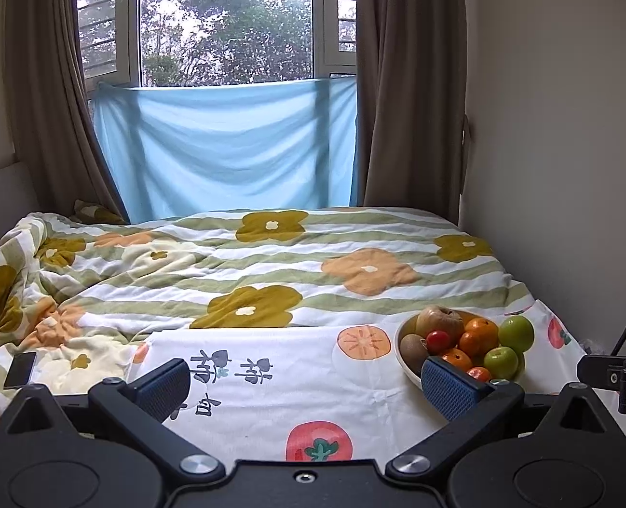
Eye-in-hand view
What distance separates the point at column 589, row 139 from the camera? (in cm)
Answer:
79.8 centimeters or so.
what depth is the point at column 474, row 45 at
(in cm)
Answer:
I'd estimate 129.5 centimeters.
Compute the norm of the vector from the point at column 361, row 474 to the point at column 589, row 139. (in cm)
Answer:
Roughly 117.2 centimeters.
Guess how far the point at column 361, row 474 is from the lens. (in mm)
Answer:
About 58 millimeters from the camera.
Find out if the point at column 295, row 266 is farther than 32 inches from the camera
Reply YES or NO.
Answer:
YES.
